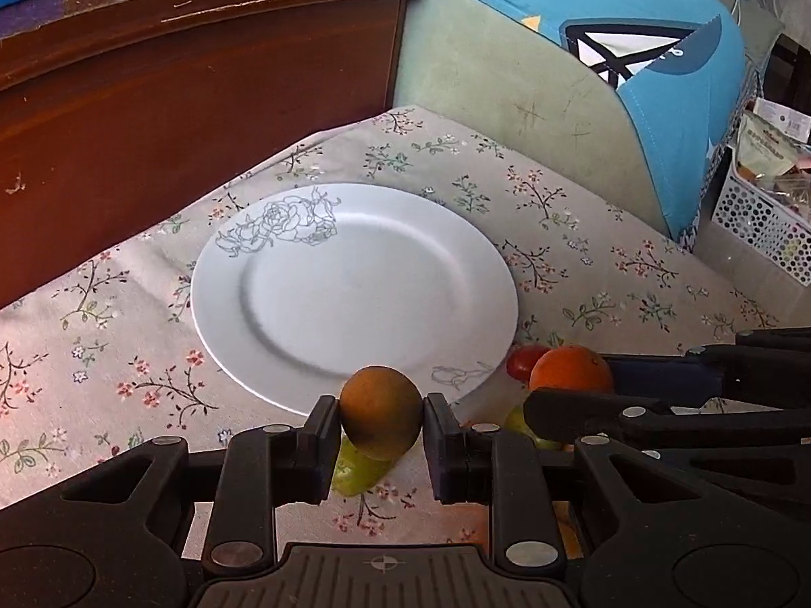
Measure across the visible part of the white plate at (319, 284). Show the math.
Actual size ~ 20.4 cm
Opposite edges: (192, 311), (512, 280)
Apparent size = sqrt((512 - 192)**2 + (311 - 280)**2) = 321 px
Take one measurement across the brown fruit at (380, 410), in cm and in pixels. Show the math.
Actual size ~ 2.9 cm
Opposite edges: (380, 367), (380, 460)
Apparent size = 460 - 367 = 93 px
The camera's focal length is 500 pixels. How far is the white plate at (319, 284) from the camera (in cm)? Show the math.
Depth = focal length * actual size / apparent size = 500 * 20.4 / 321 = 31.8 cm
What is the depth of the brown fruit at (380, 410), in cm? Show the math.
Depth = focal length * actual size / apparent size = 500 * 2.9 / 93 = 15.6 cm
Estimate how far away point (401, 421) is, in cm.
14.4
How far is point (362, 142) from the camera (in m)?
0.451
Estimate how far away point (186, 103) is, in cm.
32.5
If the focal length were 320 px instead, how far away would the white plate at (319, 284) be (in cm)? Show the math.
Depth = focal length * actual size / apparent size = 320 * 20.4 / 321 = 20.3 cm
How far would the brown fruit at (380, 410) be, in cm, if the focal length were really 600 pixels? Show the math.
Depth = focal length * actual size / apparent size = 600 * 2.9 / 93 = 18.7 cm
